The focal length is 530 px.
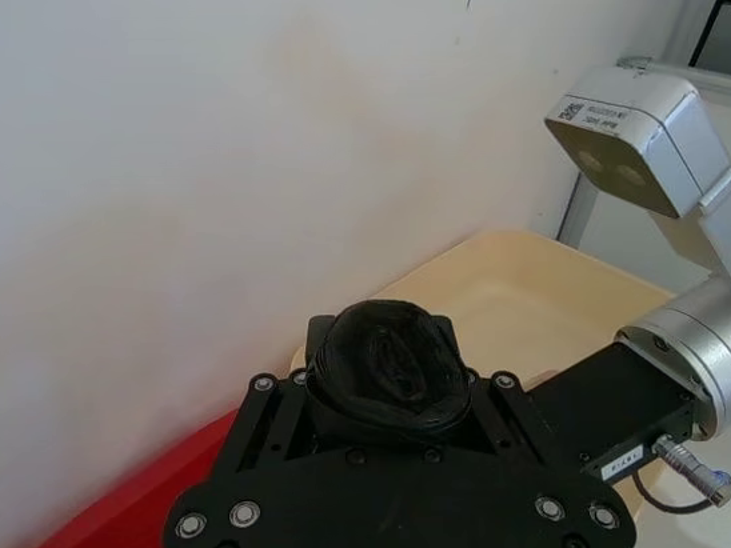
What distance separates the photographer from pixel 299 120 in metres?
0.316

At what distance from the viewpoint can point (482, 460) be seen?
0.117 meters

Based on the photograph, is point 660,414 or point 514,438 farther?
point 660,414

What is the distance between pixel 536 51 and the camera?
1.731ft

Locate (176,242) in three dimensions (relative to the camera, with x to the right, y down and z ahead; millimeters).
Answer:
(-101, -17, 282)

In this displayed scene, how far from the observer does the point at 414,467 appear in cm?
11.6

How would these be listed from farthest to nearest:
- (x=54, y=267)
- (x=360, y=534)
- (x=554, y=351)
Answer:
1. (x=554, y=351)
2. (x=54, y=267)
3. (x=360, y=534)

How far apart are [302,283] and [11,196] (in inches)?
8.16

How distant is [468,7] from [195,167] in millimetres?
259

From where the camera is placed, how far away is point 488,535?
100 mm

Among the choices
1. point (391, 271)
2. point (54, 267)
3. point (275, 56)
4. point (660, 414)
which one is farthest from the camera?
point (391, 271)

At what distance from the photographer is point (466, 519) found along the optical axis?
102 millimetres

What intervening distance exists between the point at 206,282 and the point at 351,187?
5.20 inches

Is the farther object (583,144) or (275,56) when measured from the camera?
(275,56)

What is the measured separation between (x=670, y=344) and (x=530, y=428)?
112 mm

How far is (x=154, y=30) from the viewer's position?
8.80 inches

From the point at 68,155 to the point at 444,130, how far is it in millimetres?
316

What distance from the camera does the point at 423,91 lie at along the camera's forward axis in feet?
1.332

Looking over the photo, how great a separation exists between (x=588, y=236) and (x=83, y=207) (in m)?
0.783

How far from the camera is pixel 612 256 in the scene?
830 mm

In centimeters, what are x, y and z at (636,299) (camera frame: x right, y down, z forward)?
(29.7, 2.8, 57.0)

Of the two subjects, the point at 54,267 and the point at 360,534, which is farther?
the point at 54,267

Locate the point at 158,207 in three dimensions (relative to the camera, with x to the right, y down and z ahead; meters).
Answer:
(-0.104, -0.033, 0.264)
